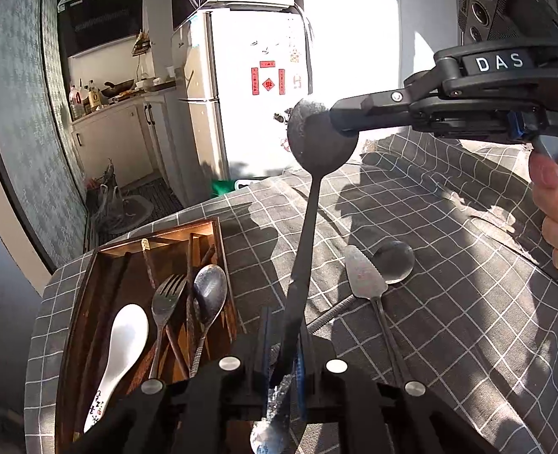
Give an estimate of the distance between the white ceramic spoon @ x=122, y=345 and the serrated knife @ x=332, y=313. Use millimetres. Return JSON.
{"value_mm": 191}
Which is more close to camera, the spot at pixel x=201, y=173 or the cake server @ x=364, y=277? Return JSON.
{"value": "cake server @ x=364, y=277"}
For my depth test, please say which of the fridge @ x=250, y=88 and the grey checked tablecloth @ x=473, y=328 is the farther object. Return JSON.
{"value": "fridge"}
Estimate the distance from the camera to the white ceramic spoon @ x=122, y=345. Use millimetres. Return JSON.
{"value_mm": 176}
Is the serrated knife @ x=332, y=313 nearer than 340 millimeters to the camera or not? Return JSON.
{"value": true}
What's the distance to the spot at pixel x=211, y=163 from the camera position in millimetres? Return JSON.
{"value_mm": 877}
camera to the fork @ x=164, y=307 distance pls
Use millimetres. Return JSON.
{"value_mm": 201}
Tell me the distance from the viewpoint to the wooden utensil tray @ x=86, y=307. Use millimetres. Return JSON.
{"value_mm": 217}
